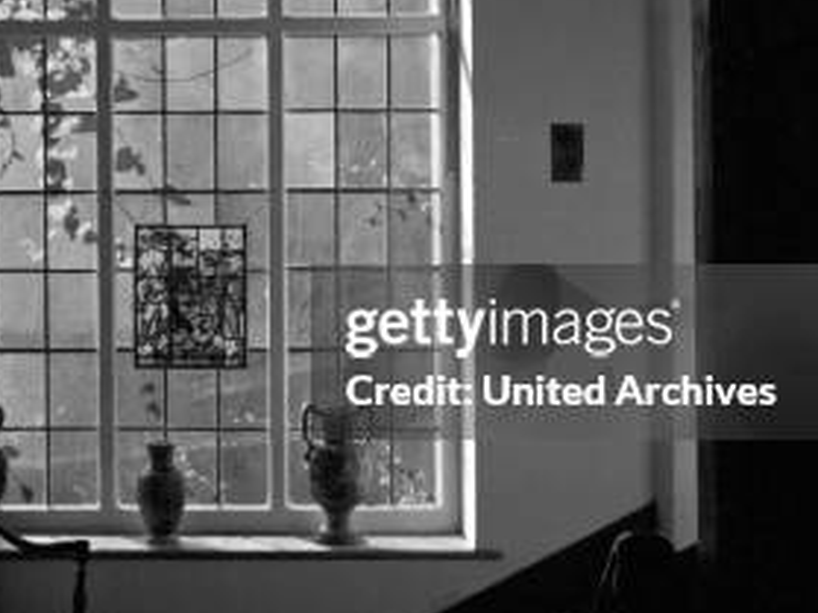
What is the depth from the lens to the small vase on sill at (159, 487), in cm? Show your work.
Opposite edges: (161, 439), (161, 548)
Actual size across the line of sight ≈ 33.6 cm
Size in pixels = 548 - 439 = 109 px
Focal length ≈ 1860 px
Depth = focal length × actual size / size in pixels = 1860 × 33.6 / 109 = 573.4 cm
